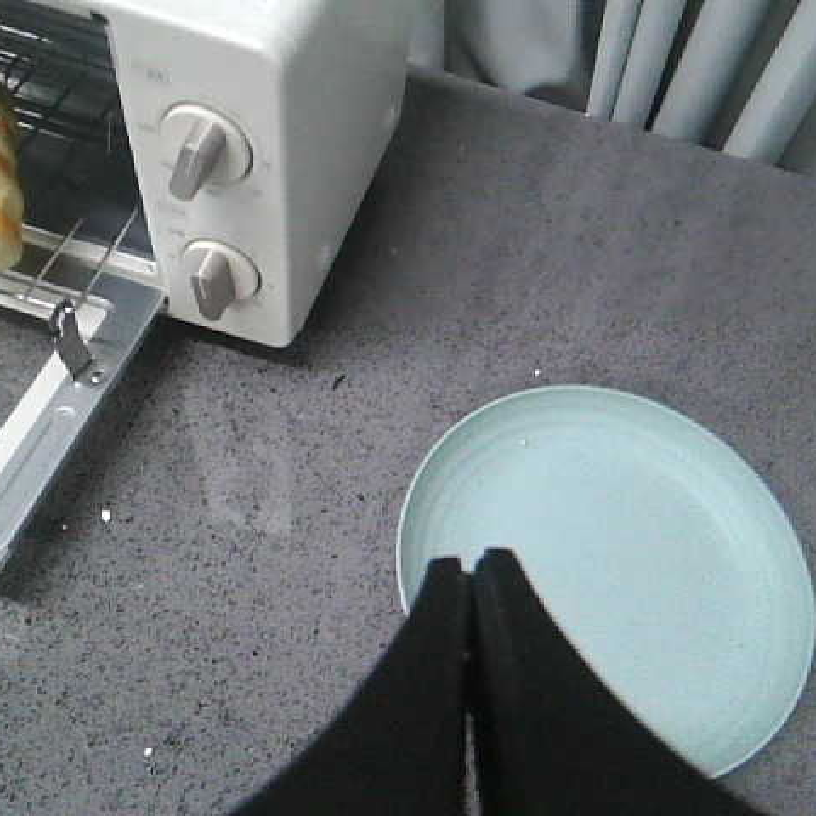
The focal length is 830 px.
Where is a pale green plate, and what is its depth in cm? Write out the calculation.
Location: (658, 548)
Edge pixels: (433, 451), (810, 657)
Size in the image = sqrt((810 - 433)^2 + (657 - 451)^2) = 430 px
True size: about 19.9 cm
Distance from the camera = focal length * true size / size in the image = 830 * 19.9 / 430 = 38.4 cm
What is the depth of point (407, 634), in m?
0.09
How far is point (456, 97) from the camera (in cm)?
61.7
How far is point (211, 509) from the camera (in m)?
0.40
